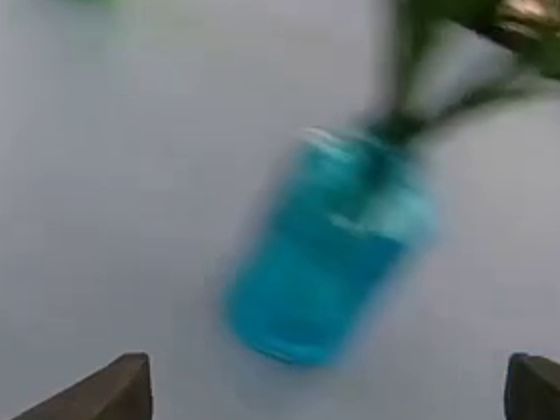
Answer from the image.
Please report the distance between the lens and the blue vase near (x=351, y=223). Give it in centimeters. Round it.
24 cm or so.
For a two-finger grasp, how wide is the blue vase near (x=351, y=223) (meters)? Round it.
0.06 m
